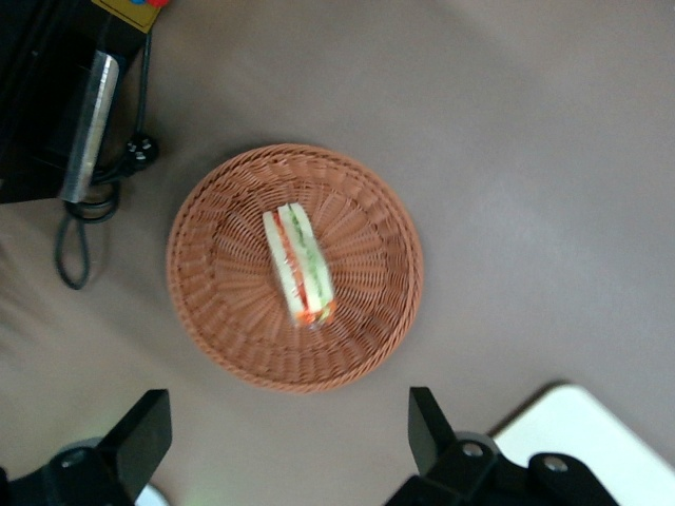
The distance from the gripper fingertips to the sandwich @ (x=299, y=264) is what in millimetres? Use a full sentence.
From the fingertips, the distance to the sandwich @ (x=299, y=264) comes to 268 millimetres.
